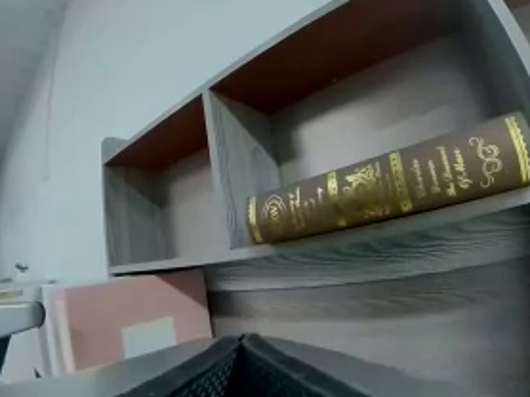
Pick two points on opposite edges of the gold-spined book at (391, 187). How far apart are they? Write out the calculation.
True size ≈ 4.3 cm
Edges: (383, 154), (399, 216)
Size in the image = √((399 − 383)² + (216 − 154)²) = 64 px
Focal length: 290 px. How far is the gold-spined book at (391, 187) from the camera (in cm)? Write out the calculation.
Distance = focal length × true size / size in the image = 290 × 4.3 / 64 = 19.5 cm
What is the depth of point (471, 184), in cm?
15.0
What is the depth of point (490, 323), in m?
0.23
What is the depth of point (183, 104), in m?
0.38
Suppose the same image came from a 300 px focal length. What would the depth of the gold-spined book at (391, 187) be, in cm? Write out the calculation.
Distance = focal length × true size / size in the image = 300 × 4.3 / 64 = 20.2 cm
